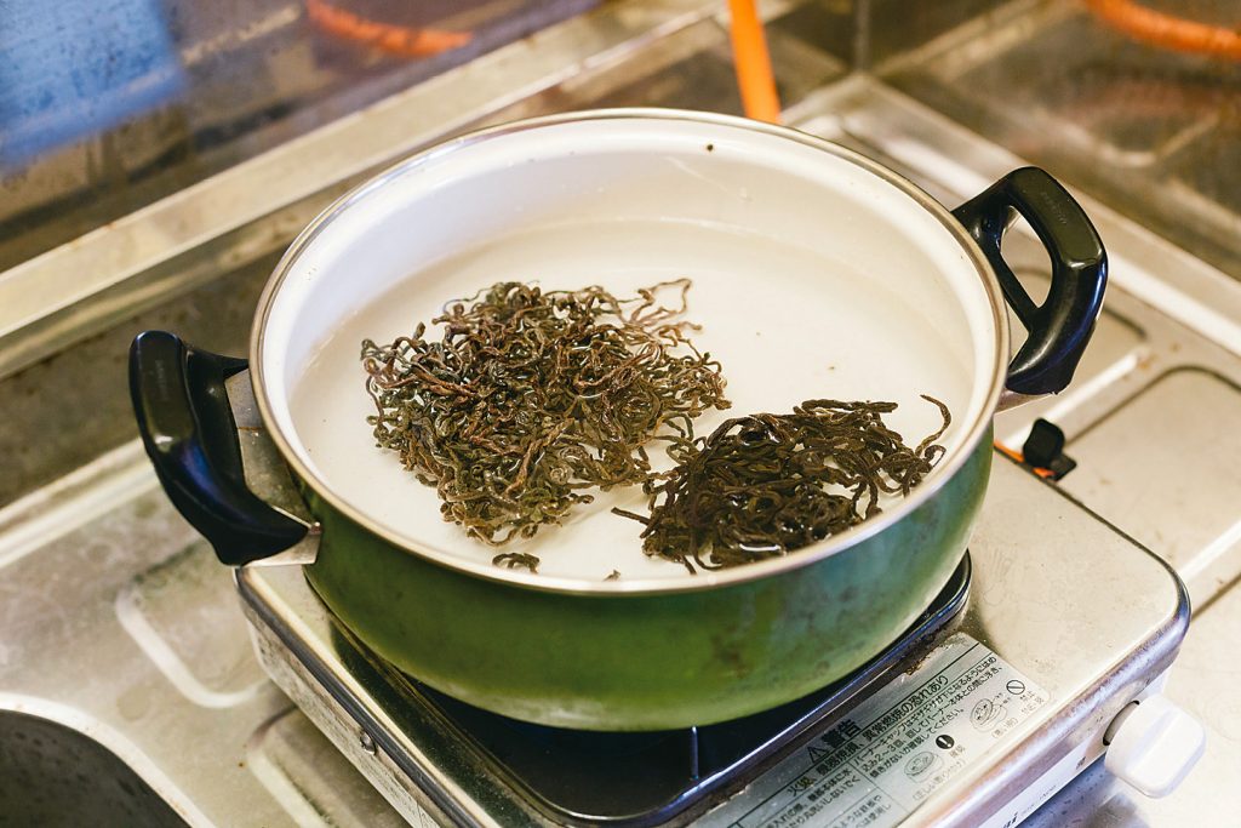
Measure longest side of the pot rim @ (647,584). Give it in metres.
0.234 metres
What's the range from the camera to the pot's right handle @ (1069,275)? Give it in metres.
0.684 metres
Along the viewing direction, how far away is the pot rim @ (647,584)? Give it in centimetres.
60.5 centimetres
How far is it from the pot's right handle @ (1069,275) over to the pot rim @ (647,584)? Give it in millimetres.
188 millimetres
